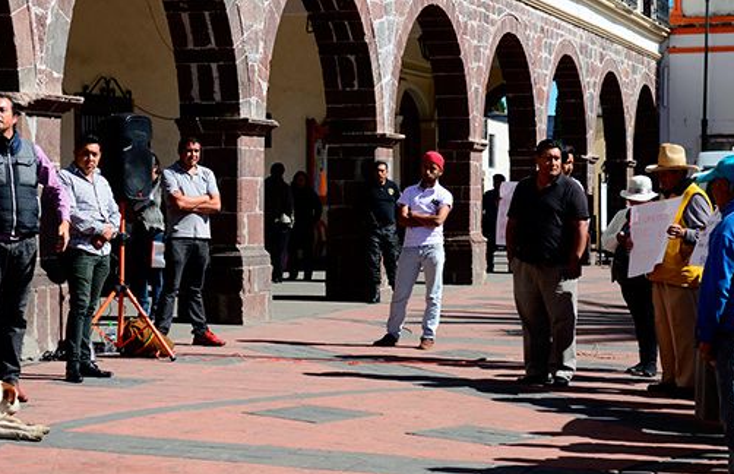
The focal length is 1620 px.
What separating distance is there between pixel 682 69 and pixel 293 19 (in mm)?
14813

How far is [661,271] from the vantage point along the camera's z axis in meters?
10.4

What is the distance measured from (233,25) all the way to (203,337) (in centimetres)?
358

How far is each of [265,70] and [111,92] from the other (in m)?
6.08

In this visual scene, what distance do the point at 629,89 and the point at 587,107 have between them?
178 inches

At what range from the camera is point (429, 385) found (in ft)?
35.9

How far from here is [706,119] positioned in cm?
3813

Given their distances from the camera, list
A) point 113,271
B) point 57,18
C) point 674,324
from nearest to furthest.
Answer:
point 674,324 < point 57,18 < point 113,271

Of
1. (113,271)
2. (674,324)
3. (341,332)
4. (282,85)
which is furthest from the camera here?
(282,85)

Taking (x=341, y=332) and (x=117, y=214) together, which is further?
(x=341, y=332)

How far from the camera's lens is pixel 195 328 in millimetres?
13213

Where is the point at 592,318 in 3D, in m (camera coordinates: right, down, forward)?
(2.47, 0.89, 17.73)

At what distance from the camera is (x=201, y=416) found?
29.7ft

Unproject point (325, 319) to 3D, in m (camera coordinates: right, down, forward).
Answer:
(-0.42, 0.84, 16.47)

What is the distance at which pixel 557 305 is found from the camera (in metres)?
11.0

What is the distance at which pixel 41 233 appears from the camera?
397 inches

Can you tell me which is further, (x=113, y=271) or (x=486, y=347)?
(x=113, y=271)

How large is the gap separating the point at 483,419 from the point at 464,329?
619 centimetres

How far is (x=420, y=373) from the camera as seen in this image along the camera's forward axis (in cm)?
1167

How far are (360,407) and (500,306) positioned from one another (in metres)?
9.30

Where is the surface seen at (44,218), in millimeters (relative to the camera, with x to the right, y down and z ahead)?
(-2014, -114, 10108)

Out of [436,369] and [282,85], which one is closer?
[436,369]

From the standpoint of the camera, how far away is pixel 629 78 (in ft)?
112
